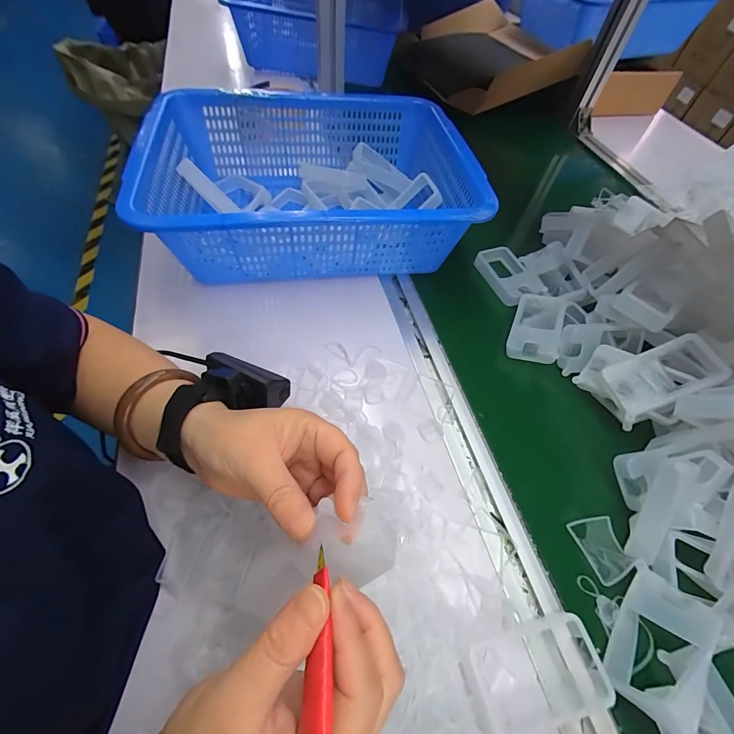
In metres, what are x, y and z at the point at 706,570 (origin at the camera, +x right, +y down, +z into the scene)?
(0.281, 0.169, 0.297)

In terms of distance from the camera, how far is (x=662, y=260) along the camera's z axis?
416 mm

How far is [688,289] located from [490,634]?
43.1cm

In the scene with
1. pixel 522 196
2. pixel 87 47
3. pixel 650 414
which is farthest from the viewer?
pixel 87 47

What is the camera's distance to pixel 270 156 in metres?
0.563

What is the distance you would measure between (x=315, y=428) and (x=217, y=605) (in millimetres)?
162

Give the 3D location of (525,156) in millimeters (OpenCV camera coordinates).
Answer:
(381, -504, 862)

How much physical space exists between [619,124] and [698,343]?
864 mm

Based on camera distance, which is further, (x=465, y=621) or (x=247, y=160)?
(x=247, y=160)

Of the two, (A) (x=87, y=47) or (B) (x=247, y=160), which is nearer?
(B) (x=247, y=160)

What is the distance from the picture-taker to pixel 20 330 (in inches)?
8.97

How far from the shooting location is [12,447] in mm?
186

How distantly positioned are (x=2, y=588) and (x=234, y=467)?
117 millimetres

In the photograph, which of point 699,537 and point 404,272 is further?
point 404,272

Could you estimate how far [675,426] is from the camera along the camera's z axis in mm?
363

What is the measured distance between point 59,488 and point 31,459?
25mm

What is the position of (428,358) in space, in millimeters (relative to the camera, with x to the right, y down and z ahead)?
(72, -10, 421)

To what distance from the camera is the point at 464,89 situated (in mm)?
752

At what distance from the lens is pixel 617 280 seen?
441mm

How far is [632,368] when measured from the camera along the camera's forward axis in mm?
363

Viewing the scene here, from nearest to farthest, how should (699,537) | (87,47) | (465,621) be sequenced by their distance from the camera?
(465,621)
(699,537)
(87,47)

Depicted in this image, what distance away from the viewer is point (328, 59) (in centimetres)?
66.1

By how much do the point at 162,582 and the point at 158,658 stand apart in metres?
0.047
